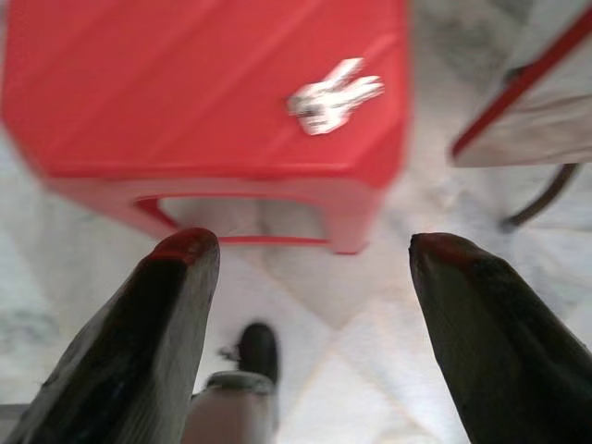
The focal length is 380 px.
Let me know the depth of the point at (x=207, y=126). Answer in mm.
It's roughly 230 mm from the lens.
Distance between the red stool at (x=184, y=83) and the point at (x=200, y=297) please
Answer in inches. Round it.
Roughly 7 in in a straight line.
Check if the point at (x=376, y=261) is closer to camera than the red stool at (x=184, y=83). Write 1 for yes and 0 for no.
0
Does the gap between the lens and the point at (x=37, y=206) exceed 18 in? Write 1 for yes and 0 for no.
1
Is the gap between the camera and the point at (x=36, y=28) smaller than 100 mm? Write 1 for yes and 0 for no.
0
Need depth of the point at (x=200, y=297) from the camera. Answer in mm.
Somewhere near 84 mm.
